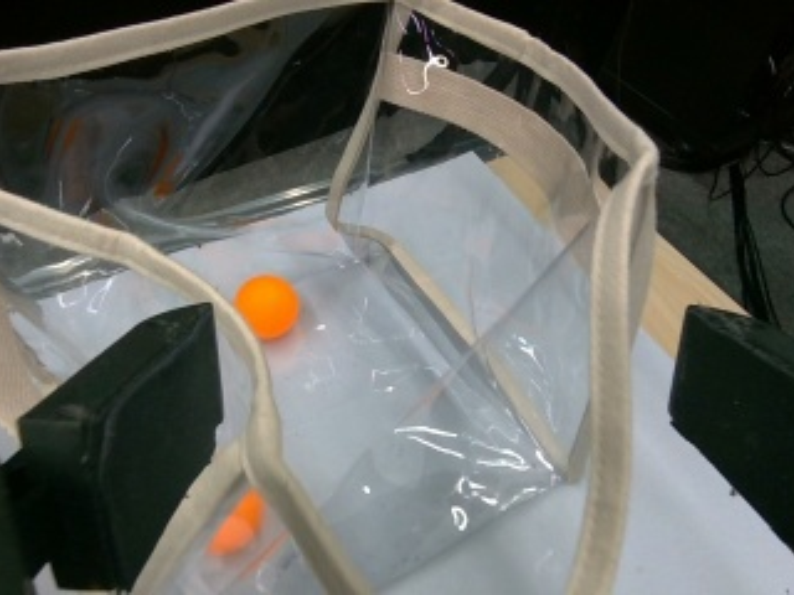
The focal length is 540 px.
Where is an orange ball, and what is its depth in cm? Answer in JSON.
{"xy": [269, 298], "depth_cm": 35.2}
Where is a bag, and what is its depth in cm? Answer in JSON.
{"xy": [368, 149], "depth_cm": 31.9}
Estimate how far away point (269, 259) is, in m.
0.393
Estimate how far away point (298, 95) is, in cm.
27.4
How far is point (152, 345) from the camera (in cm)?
7.7
